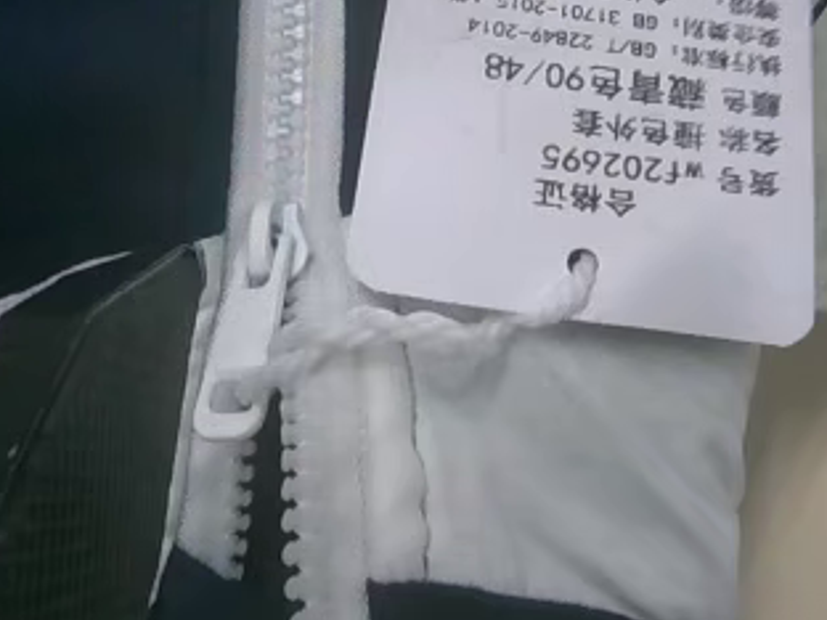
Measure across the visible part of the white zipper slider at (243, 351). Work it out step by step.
Actual size: about 3.0 cm
Opposite edges: (220, 439), (283, 206)
Size in pixels = sqrt((283 - 220)^2 + (439 - 206)^2) = 241 px
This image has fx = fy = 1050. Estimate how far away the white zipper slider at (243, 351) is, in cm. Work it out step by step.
Depth = focal length * actual size / size in pixels = 1050 * 3.0 / 241 = 13.1 cm
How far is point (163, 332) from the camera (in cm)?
8.7
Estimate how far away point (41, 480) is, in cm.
6.4
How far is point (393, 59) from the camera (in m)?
0.14
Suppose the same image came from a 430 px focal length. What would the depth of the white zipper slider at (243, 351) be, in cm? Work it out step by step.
Depth = focal length * actual size / size in pixels = 430 * 3.0 / 241 = 5.4 cm
